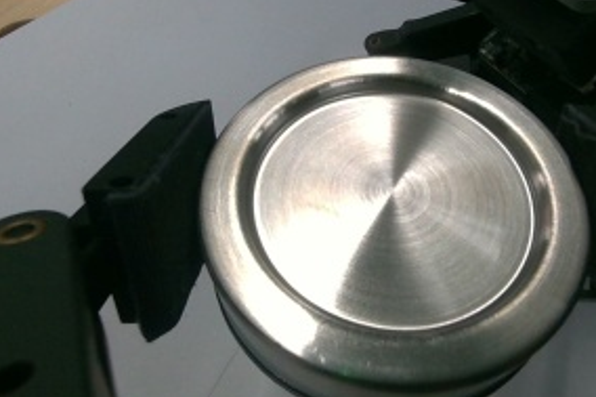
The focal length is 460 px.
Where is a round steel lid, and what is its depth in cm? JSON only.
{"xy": [395, 232], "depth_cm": 7.9}
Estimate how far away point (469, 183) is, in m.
0.084
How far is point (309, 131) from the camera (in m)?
0.090
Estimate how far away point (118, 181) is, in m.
0.074
